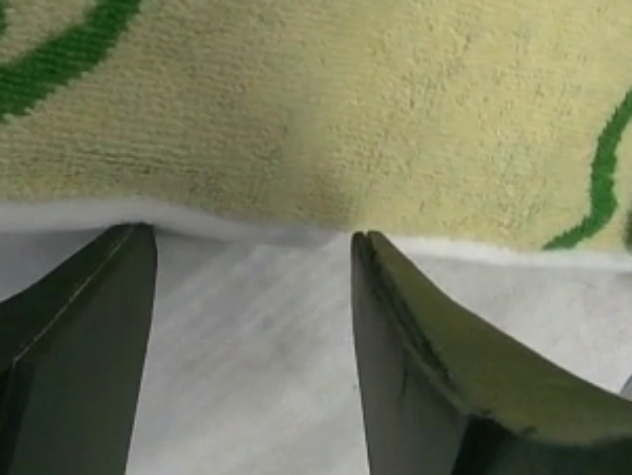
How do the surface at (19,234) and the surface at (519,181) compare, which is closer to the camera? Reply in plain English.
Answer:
Going with the surface at (19,234).
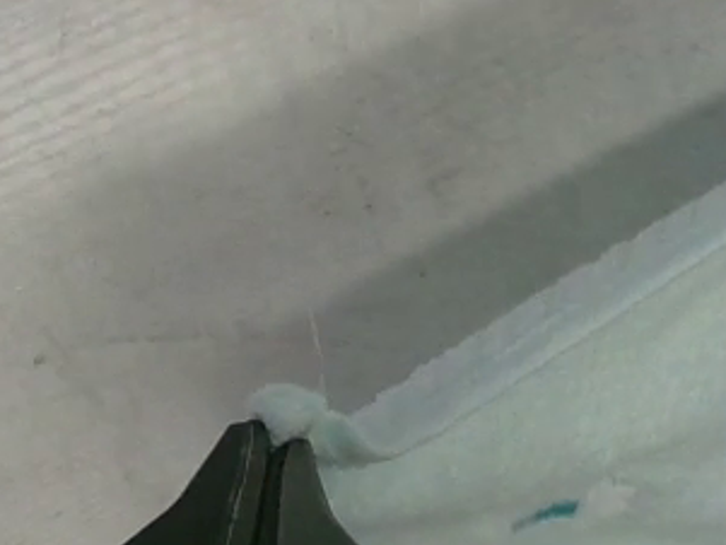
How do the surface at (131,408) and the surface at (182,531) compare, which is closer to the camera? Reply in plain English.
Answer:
Going with the surface at (182,531).
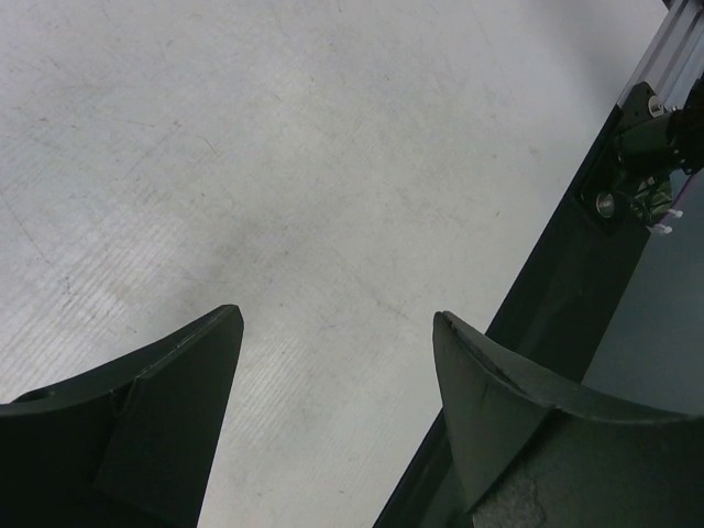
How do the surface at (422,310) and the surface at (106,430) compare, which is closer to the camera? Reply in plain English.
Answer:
Going with the surface at (106,430).
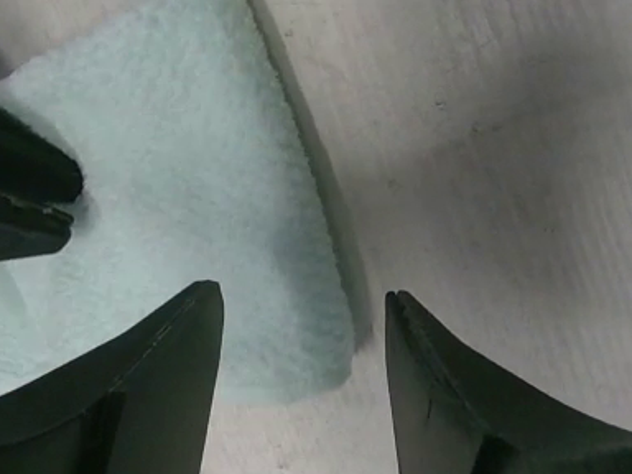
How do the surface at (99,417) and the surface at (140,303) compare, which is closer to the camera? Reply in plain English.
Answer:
Going with the surface at (99,417).
